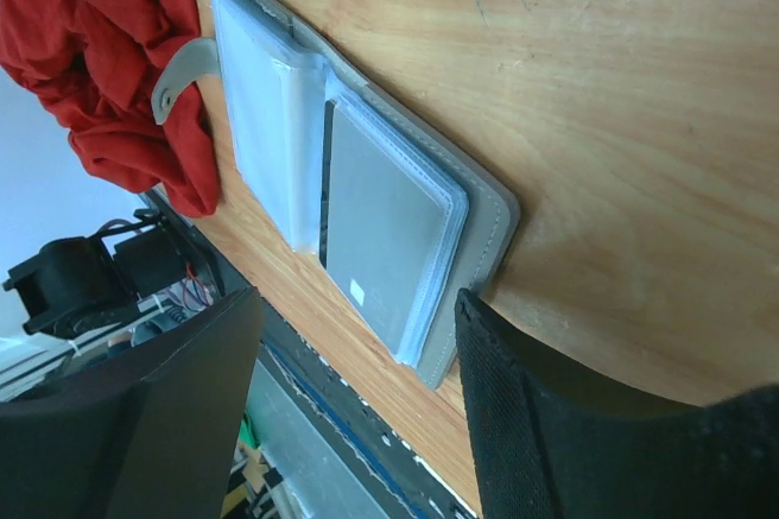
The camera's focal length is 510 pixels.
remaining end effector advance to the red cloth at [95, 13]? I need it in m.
0.193 meters
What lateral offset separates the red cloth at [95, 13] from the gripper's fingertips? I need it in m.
left 0.150 meters
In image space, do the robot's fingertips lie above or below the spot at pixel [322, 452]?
above
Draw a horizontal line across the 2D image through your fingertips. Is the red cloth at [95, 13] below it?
no
